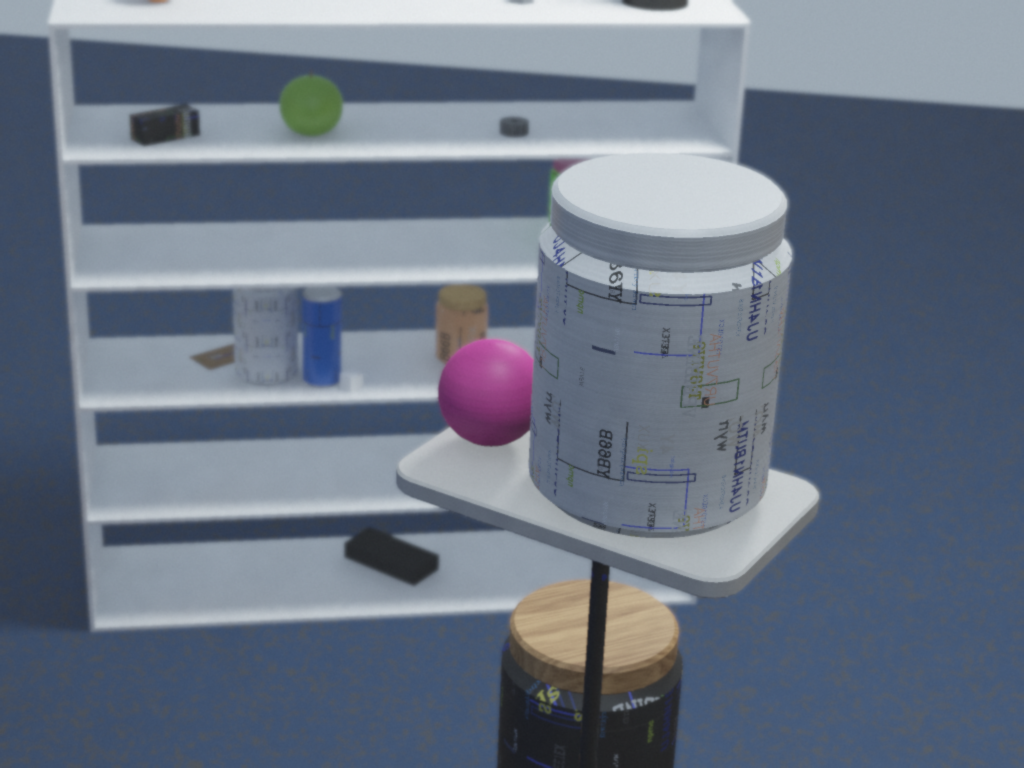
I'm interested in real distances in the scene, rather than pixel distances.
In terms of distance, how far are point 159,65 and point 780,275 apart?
184.85 inches

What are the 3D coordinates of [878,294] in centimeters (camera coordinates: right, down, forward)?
(74.6, -18.2, 386.8)

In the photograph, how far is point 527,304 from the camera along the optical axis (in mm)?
3755

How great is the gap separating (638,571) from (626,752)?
0.241 m

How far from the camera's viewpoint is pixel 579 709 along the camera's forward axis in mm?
846

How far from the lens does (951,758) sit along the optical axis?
246.7cm

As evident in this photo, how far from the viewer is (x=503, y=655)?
0.881 meters

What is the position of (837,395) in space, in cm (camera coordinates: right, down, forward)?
(58.8, 2.1, 343.4)

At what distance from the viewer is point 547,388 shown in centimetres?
64.6

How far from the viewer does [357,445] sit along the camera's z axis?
9.211 ft

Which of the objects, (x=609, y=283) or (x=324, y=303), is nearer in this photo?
(x=609, y=283)

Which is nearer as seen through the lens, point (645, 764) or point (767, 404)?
point (767, 404)

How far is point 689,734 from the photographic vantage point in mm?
2492

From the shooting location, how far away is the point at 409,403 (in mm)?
3340

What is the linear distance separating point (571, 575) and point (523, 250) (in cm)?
52.4

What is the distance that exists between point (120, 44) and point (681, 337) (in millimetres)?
4911

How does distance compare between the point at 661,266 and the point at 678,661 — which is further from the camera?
the point at 678,661

